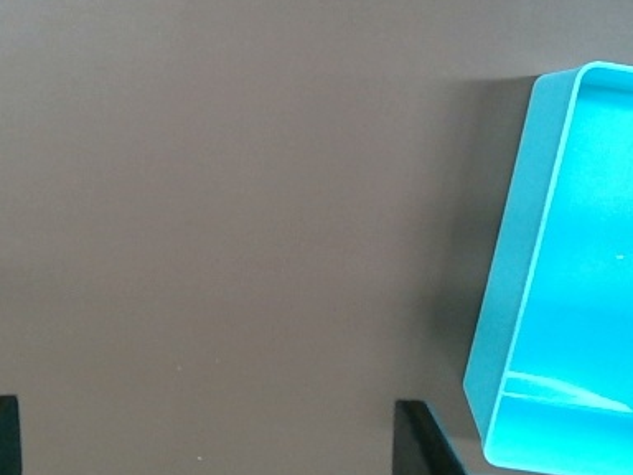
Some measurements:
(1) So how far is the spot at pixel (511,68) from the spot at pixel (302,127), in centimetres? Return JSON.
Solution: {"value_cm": 18.7}
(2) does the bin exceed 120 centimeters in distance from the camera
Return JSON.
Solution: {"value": false}
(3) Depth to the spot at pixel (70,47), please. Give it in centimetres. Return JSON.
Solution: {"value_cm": 52.8}
